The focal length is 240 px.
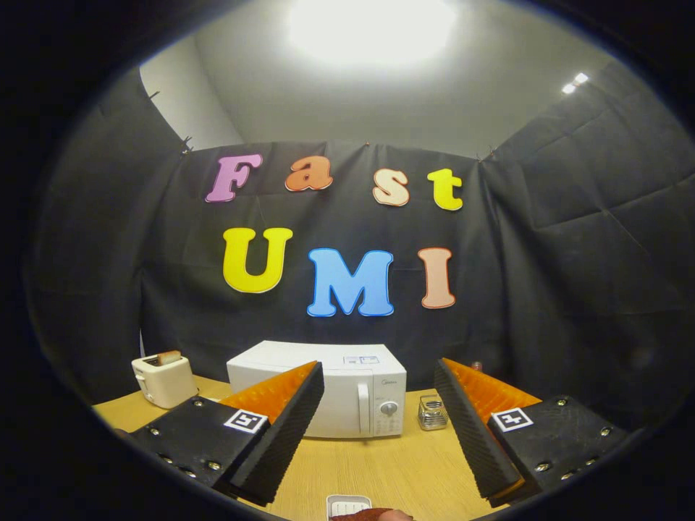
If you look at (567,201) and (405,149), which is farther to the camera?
(405,149)

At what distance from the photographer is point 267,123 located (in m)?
1.81

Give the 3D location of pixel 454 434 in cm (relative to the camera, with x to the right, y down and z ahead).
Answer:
(23.5, 48.1, 37.2)

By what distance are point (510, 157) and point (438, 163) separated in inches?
15.23

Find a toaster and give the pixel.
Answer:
(163, 378)

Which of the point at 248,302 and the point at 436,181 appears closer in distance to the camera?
the point at 248,302

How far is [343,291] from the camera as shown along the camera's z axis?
905mm

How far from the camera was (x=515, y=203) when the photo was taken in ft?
2.52

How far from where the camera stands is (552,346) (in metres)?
0.48

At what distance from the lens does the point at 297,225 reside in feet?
3.18

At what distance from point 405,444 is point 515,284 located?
2.415ft

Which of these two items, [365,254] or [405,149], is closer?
[365,254]

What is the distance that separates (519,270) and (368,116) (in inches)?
71.49

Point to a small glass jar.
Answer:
(432, 412)

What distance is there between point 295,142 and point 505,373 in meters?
1.58

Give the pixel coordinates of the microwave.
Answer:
(329,391)

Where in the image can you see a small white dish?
[347, 503]

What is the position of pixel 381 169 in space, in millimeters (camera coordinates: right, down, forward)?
(148, -502, 1055)

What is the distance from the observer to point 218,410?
68 mm

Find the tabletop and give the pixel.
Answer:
[376, 470]

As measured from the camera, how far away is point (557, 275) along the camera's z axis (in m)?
0.53

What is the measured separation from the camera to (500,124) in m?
1.40
